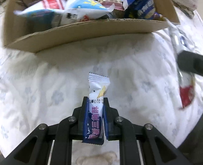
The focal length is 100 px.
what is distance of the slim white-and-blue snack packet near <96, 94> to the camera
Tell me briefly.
The slim white-and-blue snack packet near <96, 94> has a depth from the camera of 0.110 metres.
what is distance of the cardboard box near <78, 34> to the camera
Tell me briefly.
The cardboard box near <78, 34> has a depth from the camera of 0.116 metres.
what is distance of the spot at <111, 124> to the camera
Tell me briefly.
The spot at <111, 124> has a depth from the camera of 0.077 metres.
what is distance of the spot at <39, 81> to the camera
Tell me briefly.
The spot at <39, 81> has a depth from the camera of 0.139 metres.
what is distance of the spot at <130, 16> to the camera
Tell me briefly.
The spot at <130, 16> has a depth from the camera of 0.103 metres.
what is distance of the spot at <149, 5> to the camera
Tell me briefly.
The spot at <149, 5> has a depth from the camera of 0.082 metres.
